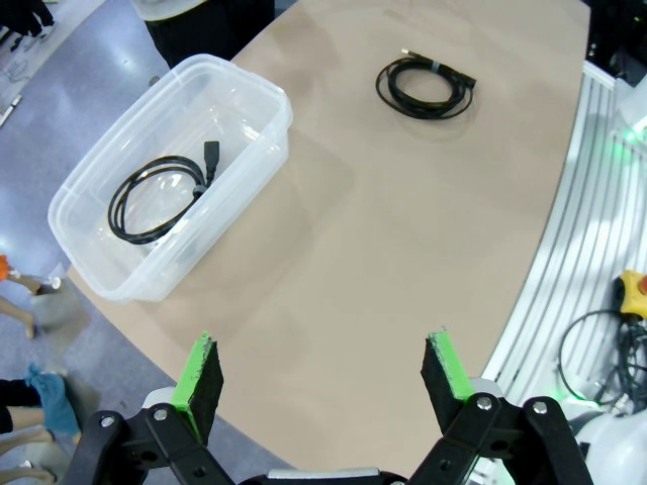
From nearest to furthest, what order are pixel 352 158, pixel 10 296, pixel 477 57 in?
pixel 352 158 < pixel 477 57 < pixel 10 296

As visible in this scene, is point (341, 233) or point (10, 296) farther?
point (10, 296)

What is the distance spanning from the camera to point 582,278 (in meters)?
0.57

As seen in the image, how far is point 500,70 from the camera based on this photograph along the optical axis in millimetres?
555

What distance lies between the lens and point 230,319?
0.45m

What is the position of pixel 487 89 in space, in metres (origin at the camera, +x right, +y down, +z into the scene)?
(0.282, -0.273, 0.542)

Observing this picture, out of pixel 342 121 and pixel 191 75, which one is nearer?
pixel 191 75

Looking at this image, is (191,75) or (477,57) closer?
(191,75)

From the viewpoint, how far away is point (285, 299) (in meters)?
0.46

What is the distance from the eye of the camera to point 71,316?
4.679 feet

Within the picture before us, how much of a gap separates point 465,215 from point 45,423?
1.69m

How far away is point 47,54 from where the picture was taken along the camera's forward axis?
2.18 metres

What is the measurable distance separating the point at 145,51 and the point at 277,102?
216.8cm

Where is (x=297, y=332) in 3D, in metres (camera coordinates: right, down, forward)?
(-0.030, 0.103, 0.442)

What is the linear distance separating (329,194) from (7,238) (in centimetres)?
219.5

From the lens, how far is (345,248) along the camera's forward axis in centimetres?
47.2

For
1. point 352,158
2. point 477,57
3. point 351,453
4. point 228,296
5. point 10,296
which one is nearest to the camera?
point 351,453

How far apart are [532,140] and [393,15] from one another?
0.37m

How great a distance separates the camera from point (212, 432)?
123.6 centimetres

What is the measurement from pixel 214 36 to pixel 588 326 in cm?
103.6

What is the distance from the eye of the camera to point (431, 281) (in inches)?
17.70

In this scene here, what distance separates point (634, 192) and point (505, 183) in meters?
0.47

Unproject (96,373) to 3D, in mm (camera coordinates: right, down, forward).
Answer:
(-992, 545, 1335)
